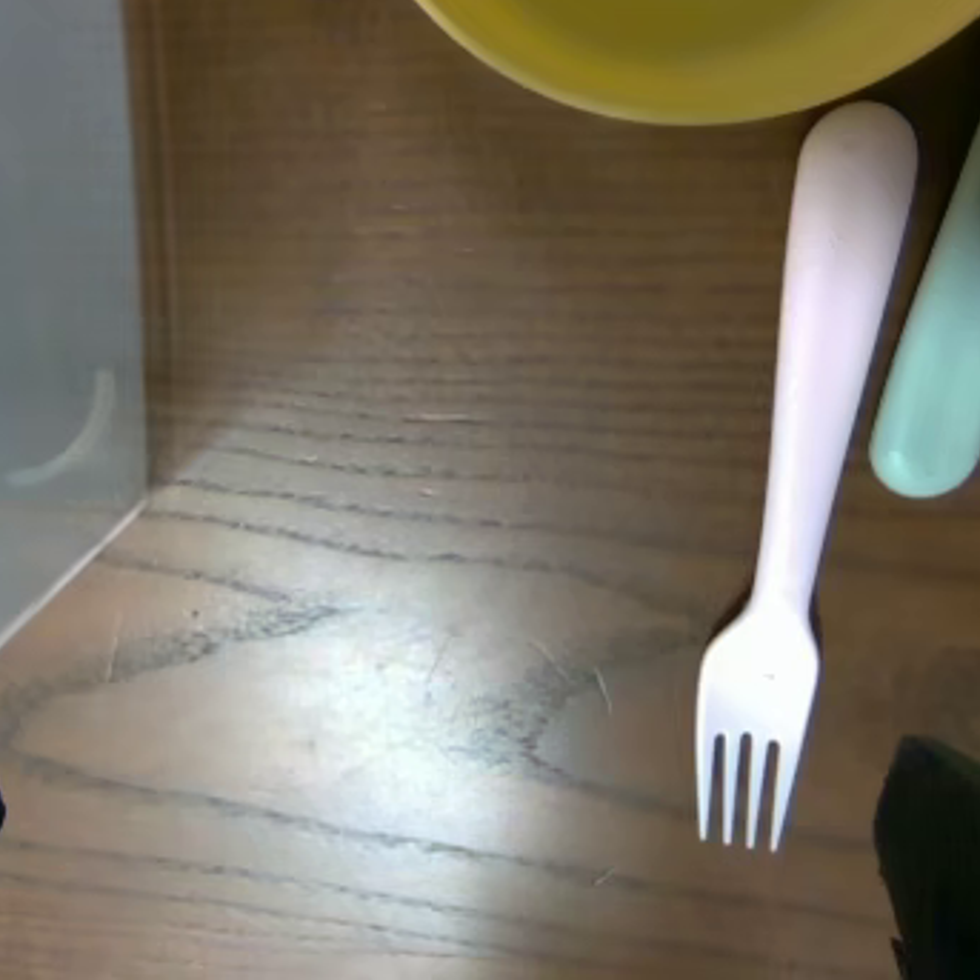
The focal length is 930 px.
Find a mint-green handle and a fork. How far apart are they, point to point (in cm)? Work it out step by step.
Mint-green handle: at (935, 410), depth ≈ 18.4 cm
Fork: at (852, 190), depth ≈ 17.6 cm
Gap across the image ≈ 4.6 cm
Depth gap = 18.4 - 17.6 = 0.8 cm
Total distance = √(gap across the image² + depth gap²) = √(4.6² + 0.8²) = 4.7 cm
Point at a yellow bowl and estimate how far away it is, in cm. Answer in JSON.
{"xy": [650, 35], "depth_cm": 17.7}
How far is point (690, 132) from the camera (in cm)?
18.5
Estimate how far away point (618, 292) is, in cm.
19.5
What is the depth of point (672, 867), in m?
0.23
